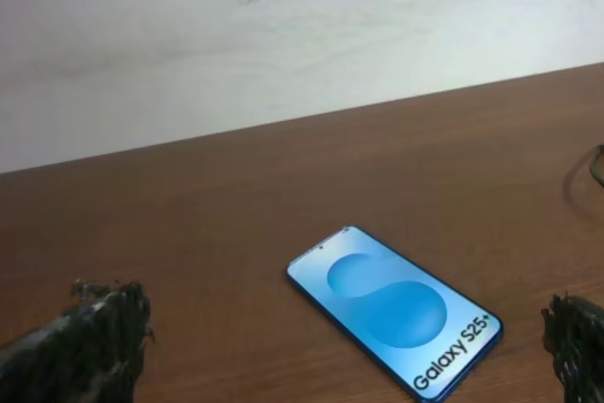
In this wrist-cam shot, is the phone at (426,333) on the left or the right side of the fingers?
1. right
2. left
1.
Say whether I should move up or down, in my camera's view, to point at the phone.
1. up
2. down
2.
How much more forward travel do the fingers need to be level with the phone?
1. 13 centimetres
2. 28 centimetres
1.
